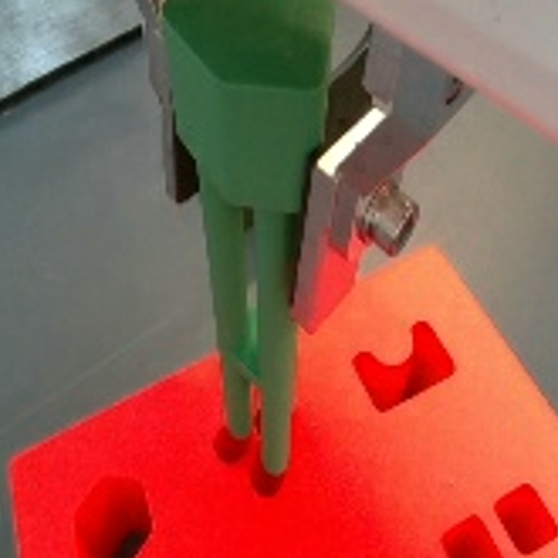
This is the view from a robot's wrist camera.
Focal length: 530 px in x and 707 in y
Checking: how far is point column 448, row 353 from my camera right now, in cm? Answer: Its depth is about 25.6 centimeters.
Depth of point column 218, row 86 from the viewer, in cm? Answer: About 11.0 centimeters from the camera.
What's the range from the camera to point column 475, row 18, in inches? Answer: Approximately 2.6 inches.
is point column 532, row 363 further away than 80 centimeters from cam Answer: no
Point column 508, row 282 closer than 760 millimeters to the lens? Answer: yes
